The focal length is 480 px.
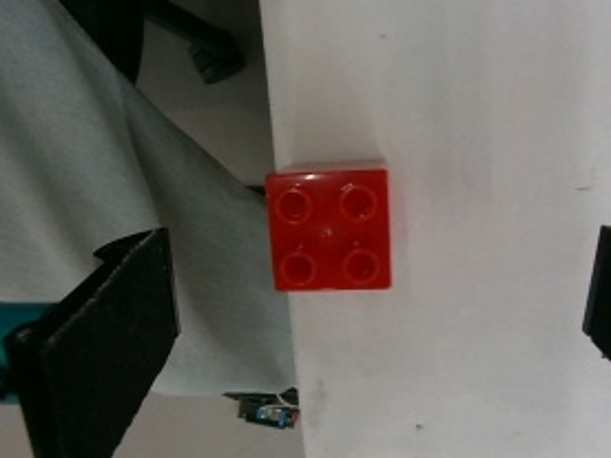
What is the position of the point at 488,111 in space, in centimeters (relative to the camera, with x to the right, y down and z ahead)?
(5.7, -3.7, 14.9)

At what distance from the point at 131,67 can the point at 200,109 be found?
1.748 ft

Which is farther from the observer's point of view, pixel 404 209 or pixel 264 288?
pixel 264 288

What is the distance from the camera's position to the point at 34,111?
26.0 cm

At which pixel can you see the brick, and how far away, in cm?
(328, 226), 12.5 cm

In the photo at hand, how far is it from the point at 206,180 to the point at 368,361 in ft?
0.588

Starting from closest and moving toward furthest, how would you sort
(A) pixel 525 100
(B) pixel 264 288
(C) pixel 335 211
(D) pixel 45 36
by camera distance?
(C) pixel 335 211
(A) pixel 525 100
(D) pixel 45 36
(B) pixel 264 288

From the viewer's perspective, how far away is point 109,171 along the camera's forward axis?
10.65 inches

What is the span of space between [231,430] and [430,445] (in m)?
0.832

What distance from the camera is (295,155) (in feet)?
0.521

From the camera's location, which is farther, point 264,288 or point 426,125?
point 264,288

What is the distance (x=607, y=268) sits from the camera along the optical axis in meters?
0.089

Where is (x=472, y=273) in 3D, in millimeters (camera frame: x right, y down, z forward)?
(56, 15, 159)

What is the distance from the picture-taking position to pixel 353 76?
15.1 cm

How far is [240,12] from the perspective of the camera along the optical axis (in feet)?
2.613

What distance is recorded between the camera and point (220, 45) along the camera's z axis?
76.0 cm

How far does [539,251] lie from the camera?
6.11 inches

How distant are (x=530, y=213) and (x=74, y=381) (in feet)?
0.453
